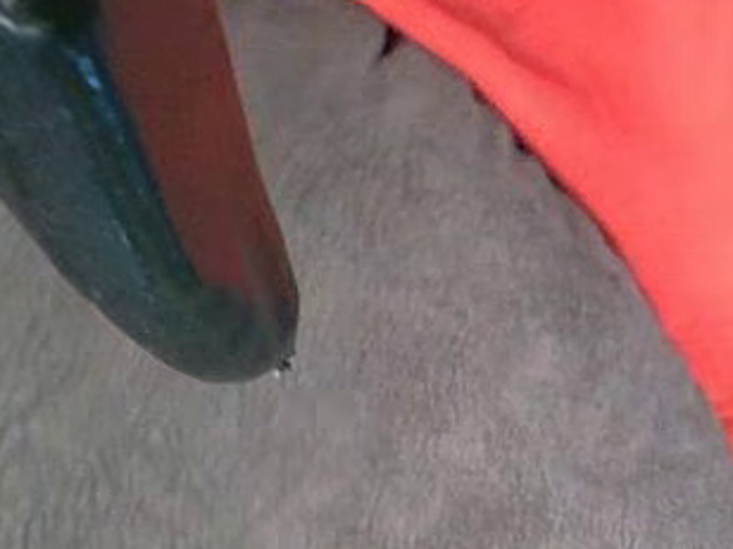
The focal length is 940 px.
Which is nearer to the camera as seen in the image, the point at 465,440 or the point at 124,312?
the point at 124,312

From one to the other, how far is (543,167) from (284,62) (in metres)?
0.065

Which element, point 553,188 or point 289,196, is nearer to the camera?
point 289,196

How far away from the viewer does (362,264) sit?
198 mm

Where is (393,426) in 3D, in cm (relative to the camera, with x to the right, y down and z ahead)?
(0.6, 3.2, 19.6)

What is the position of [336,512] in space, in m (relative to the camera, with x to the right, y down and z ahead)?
(-0.006, 0.049, 0.193)

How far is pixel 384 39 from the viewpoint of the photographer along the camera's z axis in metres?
0.222

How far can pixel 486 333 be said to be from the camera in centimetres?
20.3

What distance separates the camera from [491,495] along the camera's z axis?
201mm

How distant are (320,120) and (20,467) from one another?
0.300ft

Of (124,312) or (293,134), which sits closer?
(124,312)

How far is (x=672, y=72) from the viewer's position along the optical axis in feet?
0.715

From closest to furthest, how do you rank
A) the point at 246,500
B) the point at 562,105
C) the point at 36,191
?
1. the point at 36,191
2. the point at 246,500
3. the point at 562,105

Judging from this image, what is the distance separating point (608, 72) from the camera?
0.214 meters

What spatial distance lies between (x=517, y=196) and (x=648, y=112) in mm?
38

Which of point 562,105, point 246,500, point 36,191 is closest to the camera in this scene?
point 36,191

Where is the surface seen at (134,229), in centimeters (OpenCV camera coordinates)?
(-1.6, -0.3, 7.0)

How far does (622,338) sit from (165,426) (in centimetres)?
10.7

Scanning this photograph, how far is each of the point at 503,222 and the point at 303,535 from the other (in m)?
0.081

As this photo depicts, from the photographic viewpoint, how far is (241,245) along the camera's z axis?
86 millimetres

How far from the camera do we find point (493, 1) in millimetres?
206

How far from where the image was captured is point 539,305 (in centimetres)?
21.0

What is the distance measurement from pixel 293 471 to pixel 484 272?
58 mm
